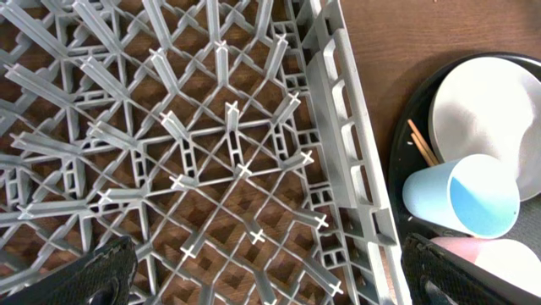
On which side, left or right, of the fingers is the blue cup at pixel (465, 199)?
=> right
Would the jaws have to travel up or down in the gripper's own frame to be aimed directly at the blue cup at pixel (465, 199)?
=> down
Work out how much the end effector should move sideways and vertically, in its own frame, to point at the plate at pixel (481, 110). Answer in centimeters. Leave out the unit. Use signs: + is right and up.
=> [28.1, -3.7]
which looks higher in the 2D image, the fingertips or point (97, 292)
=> the fingertips
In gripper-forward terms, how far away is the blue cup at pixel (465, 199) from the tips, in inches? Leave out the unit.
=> 6.9
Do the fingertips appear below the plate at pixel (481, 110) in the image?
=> yes
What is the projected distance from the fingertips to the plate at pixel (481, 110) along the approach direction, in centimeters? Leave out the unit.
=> 28.2
